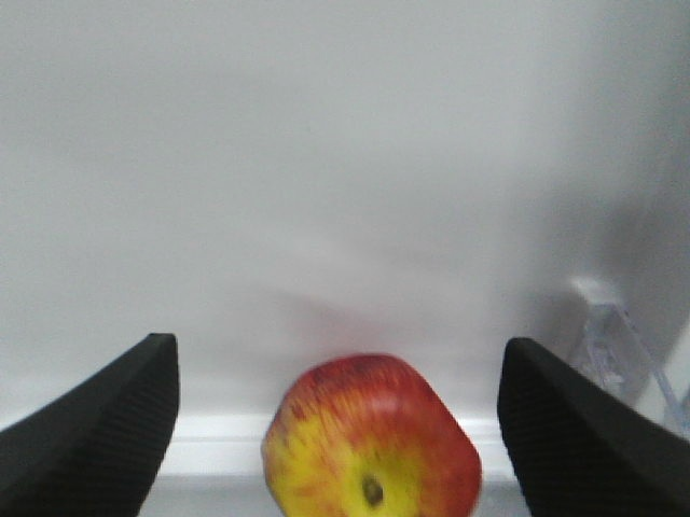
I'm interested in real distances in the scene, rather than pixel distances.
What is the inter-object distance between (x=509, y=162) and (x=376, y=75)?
0.055 meters

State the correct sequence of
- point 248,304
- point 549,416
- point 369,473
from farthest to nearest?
point 248,304 → point 369,473 → point 549,416

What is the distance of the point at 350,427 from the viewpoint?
0.563 ft

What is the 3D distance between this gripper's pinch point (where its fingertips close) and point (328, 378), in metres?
0.070

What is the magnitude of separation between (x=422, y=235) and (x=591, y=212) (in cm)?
6.2

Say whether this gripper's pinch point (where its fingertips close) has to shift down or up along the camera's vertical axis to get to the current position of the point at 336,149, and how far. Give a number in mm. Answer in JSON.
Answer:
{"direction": "up", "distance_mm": 63}

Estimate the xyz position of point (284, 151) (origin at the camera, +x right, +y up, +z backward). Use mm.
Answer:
(-23, 32, -190)

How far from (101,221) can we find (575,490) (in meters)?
0.168

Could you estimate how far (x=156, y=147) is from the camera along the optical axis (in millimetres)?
188

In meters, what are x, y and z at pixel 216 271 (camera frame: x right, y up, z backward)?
(-0.050, -0.011, -0.205)

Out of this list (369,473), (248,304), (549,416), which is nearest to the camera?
(549,416)

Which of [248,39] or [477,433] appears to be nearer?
[248,39]

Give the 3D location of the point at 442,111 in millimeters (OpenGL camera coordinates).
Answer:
(32, 44, -180)

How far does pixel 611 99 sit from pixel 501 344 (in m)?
0.113

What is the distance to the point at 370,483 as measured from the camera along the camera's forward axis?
16.6cm

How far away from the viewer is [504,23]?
165 millimetres

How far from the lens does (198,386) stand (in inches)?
9.16

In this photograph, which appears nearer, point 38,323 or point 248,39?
point 248,39

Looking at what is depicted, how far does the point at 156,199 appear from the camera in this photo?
0.625 ft

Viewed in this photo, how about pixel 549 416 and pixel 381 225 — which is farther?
pixel 381 225

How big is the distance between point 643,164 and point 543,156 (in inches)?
1.33

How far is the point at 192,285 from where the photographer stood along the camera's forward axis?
210mm

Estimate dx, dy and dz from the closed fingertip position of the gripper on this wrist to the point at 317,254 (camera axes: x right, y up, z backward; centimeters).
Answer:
(-1.2, 2.5, -8.1)

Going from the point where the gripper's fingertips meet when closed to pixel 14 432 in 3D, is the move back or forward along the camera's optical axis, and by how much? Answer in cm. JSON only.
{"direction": "back", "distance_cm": 4.3}

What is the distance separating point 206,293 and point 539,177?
0.133 metres

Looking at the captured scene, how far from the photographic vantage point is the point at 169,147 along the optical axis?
188mm

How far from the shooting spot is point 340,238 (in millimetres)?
198
